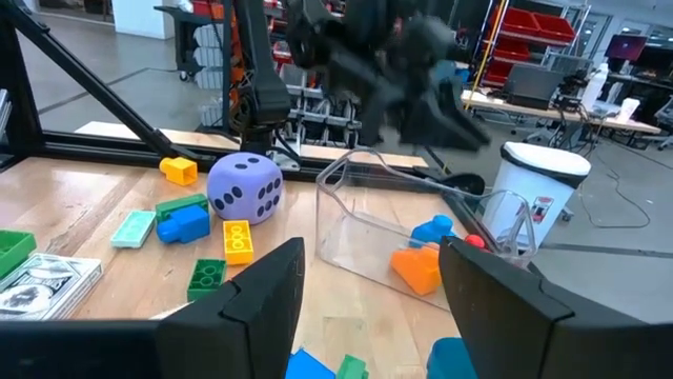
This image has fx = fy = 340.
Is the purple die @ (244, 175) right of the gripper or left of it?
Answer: Left
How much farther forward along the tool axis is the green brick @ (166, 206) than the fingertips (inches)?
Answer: 12.0 inches
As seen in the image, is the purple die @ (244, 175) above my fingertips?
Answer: Yes
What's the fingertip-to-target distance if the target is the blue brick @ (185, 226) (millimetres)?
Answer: 369 millimetres
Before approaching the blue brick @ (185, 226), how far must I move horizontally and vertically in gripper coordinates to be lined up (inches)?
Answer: 7.9 inches left, 5.2 inches down
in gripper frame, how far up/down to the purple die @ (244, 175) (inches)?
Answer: 3.2 inches down
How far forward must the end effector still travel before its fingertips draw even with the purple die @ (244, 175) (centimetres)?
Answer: 33.1 centimetres
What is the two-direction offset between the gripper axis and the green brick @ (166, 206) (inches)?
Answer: 9.2 inches left, 4.6 inches down
